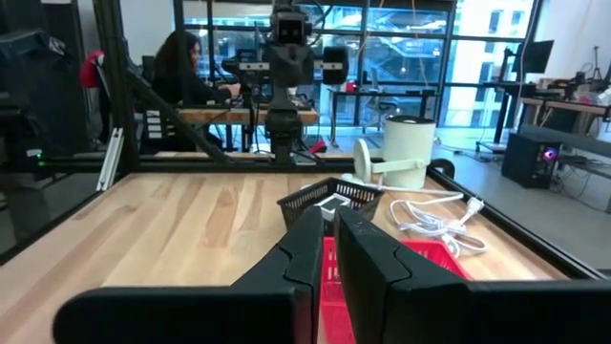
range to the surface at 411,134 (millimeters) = 628
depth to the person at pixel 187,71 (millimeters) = 1843
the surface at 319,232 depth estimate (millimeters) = 83
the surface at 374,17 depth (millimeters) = 4415
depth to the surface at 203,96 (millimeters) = 1915
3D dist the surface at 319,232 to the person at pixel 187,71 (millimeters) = 1986
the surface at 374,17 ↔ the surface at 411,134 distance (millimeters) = 4402
